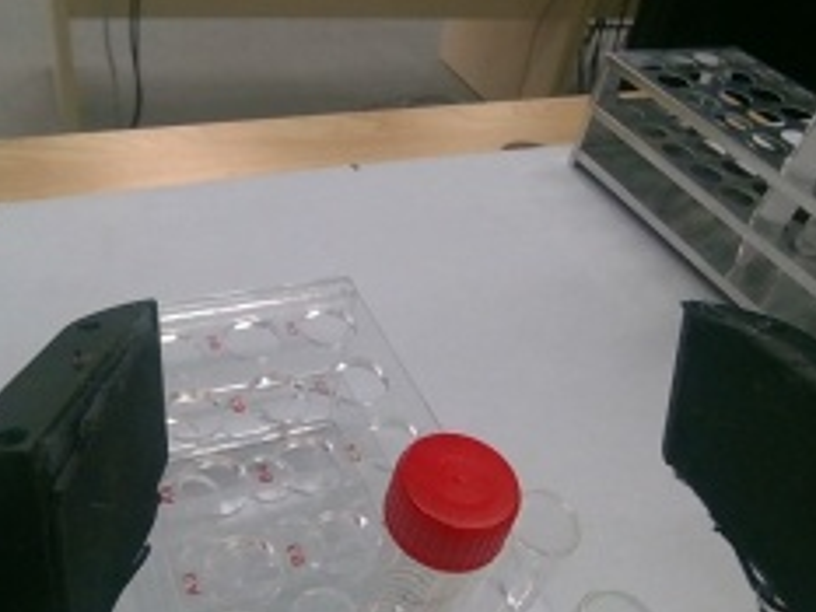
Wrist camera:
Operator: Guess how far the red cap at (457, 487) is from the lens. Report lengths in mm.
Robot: about 121 mm
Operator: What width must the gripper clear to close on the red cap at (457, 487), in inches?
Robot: about 0.8 in
